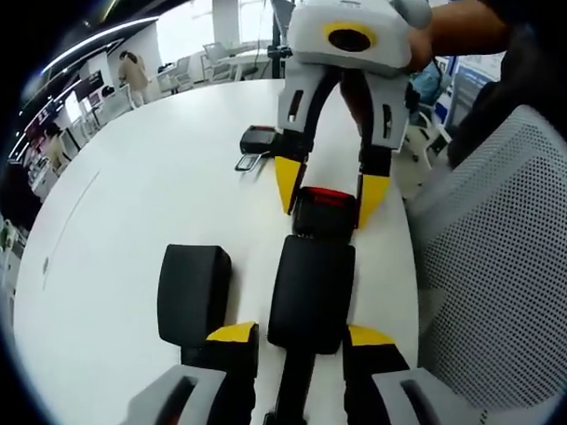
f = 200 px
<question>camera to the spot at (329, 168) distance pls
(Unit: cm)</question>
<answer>Estimated at 23.2 cm.</answer>
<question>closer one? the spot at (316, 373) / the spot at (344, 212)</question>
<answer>That would be the spot at (316, 373).</answer>
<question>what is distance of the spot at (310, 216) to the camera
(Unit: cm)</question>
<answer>It's roughly 16.1 cm from the lens.</answer>
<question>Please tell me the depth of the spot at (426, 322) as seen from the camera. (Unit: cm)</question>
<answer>The depth is 12.6 cm.</answer>
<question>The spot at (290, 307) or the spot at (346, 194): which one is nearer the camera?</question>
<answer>the spot at (290, 307)</answer>
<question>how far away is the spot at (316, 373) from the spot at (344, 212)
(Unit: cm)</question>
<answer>13.2 cm or so.</answer>
